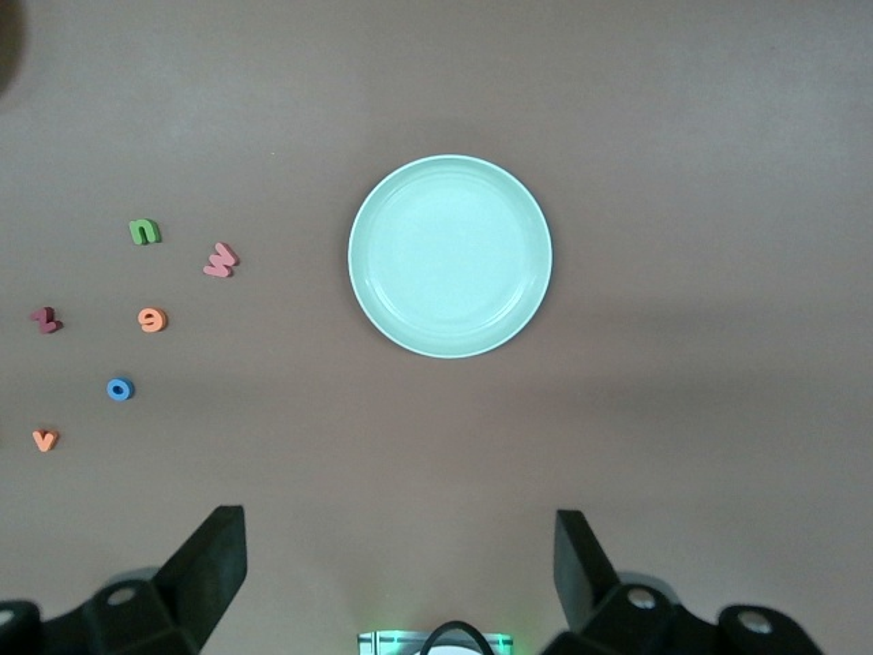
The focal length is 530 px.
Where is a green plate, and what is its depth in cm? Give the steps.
Location: (449, 258)
Edges: (348, 256), (551, 256)
Apparent size = 551 - 348 = 203 px
Physical size ≈ 19.8 cm
Depth = focal length · physical size / apparent size = 530 · 19.8 / 203 = 51.7 cm
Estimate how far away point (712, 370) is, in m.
0.57
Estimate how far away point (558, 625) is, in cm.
66.3
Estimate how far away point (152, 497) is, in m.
0.62
